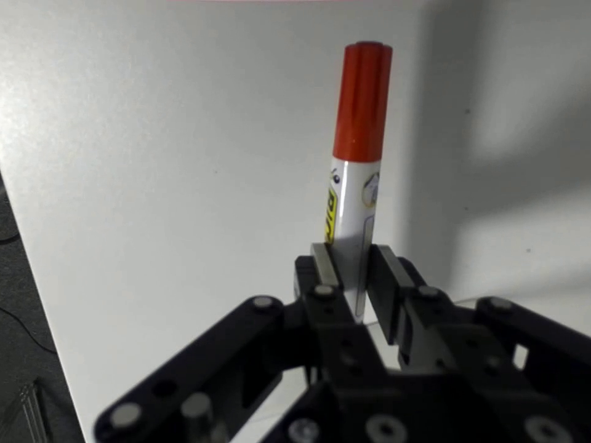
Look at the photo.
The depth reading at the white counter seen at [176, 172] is 0.208 m.
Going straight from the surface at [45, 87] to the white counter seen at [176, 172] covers 0.066 m.
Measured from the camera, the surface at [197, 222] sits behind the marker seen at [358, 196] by 0.066 m.
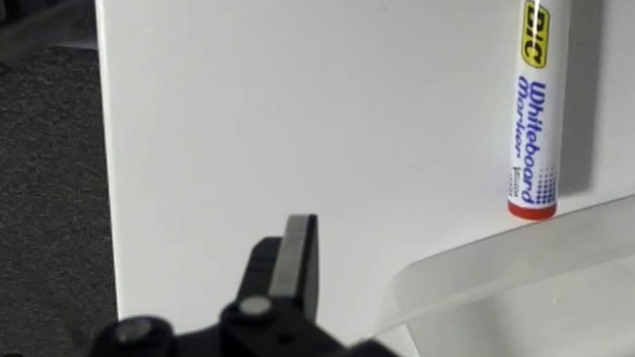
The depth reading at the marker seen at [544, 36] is 0.248 m.
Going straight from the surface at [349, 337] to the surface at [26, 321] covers 1.318 m.
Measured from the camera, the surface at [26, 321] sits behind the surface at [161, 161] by 1.189 m.
